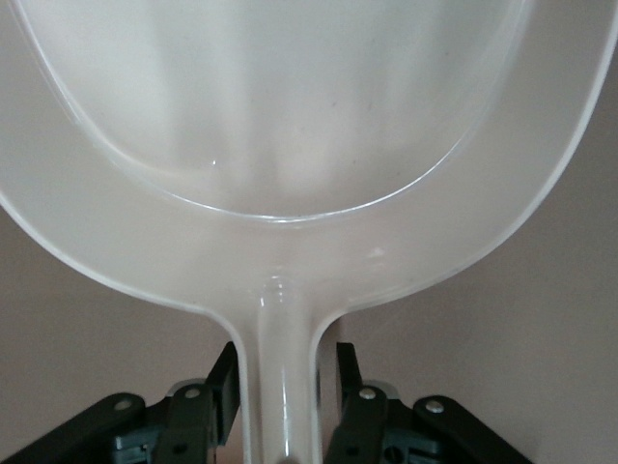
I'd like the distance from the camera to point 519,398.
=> Roughly 234 millimeters
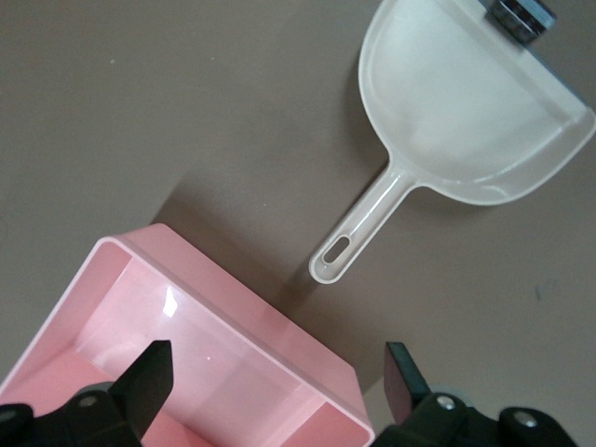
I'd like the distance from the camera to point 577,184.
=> Roughly 374 millimeters
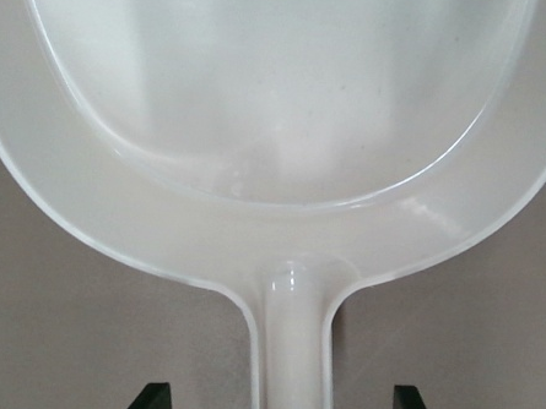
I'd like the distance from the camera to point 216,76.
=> Roughly 206 millimeters
